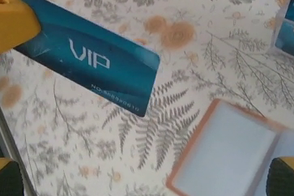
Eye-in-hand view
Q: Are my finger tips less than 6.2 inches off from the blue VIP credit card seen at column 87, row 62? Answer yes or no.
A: yes
